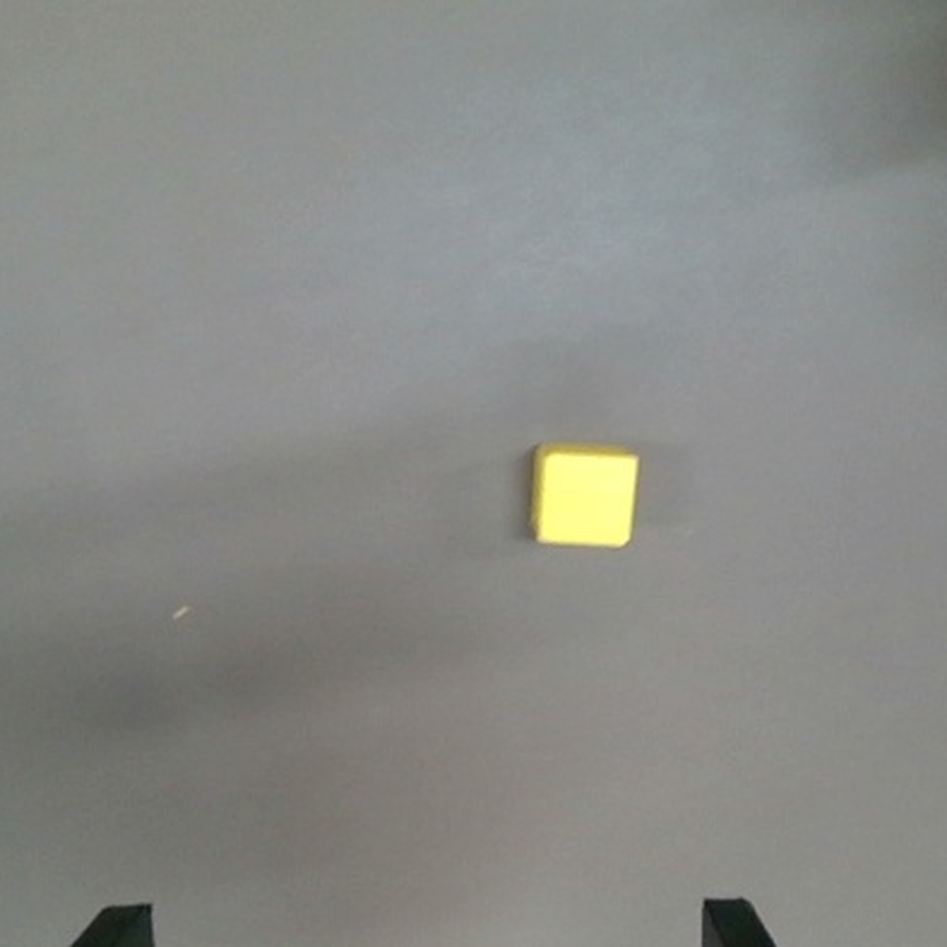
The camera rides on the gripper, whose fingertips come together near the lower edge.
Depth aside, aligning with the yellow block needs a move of 6.5 centimeters to the right and 6.4 centimeters up.
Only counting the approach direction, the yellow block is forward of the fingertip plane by 35.5 centimeters.
